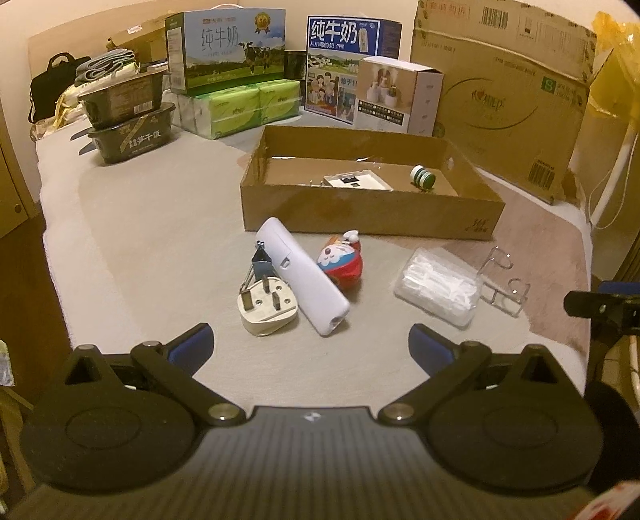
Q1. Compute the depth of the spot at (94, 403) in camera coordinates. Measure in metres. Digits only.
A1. 0.051

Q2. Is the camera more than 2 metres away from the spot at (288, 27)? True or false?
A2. False

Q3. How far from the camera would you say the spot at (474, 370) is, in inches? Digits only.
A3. 2.9

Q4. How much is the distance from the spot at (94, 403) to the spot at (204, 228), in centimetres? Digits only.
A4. 32.9

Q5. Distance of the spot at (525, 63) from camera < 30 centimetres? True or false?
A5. False

